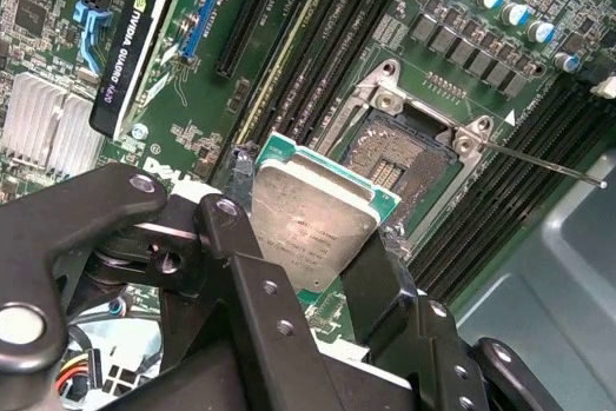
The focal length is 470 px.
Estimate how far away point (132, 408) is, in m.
0.061
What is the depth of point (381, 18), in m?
0.203
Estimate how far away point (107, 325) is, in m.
0.317
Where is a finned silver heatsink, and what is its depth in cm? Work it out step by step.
Position in the image: (50, 134)
Opposite edges: (8, 111), (101, 142)
Span in pixels = √((101 − 8)² + (142 − 111)²) = 98 px
Physical span ≈ 4.4 cm
Depth = focal length × physical span ÷ span in pixels = 470 × 4.4 ÷ 98 = 21.1 cm
